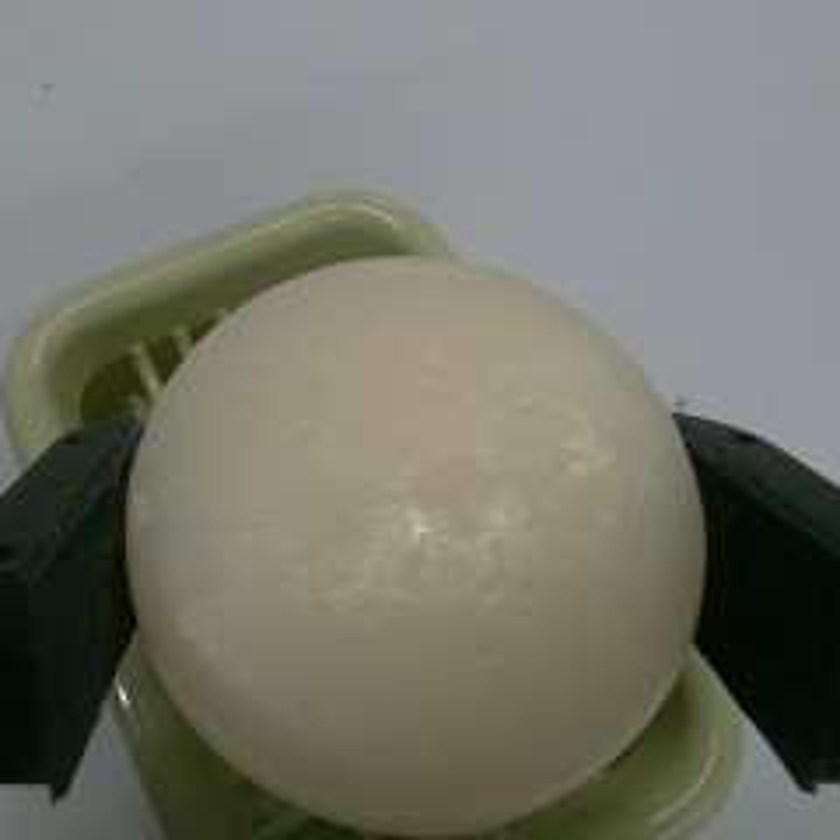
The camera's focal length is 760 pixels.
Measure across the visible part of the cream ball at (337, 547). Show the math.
Actual size: about 6.1 cm
Edge pixels: (127, 547), (701, 547)
Size in the image = 701 - 127 = 574 px
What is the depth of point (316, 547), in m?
0.073
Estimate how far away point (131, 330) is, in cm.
14.0
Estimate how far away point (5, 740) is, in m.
0.069
